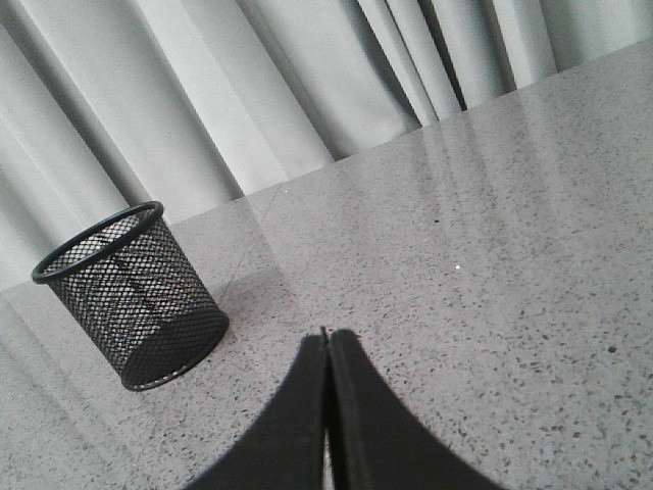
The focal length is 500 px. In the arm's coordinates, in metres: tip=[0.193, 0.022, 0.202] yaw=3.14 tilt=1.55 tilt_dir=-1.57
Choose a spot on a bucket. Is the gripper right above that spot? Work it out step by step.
Bucket: at (134, 296)
Where the gripper would land: below the picture
Error right in the picture ~ -0.135 m
Error up in the picture ~ 0.170 m
Picture right, in the arm's axes = (cos(yaw), sin(yaw)) = (cos(3.14), sin(3.14)) = (-1.000, 0.002)
Picture up, in the arm's axes = (-sin(yaw), cos(yaw)) = (-0.002, -1.000)
Move = error right * picture right + error up * picture up = -0.135 * (-1.000, 0.002) + 0.170 * (-0.002, -1.000) = (0.135, -0.170) m
New position = tip + move = (0.193, 0.022) + (0.135, -0.170) = (0.328, -0.148) m
Length of the move = sqrt(0.135**2 + (-0.170)**2) = 0.217 m
Lined up (within 0.02 m)? 0.217 >= 0.02, so no
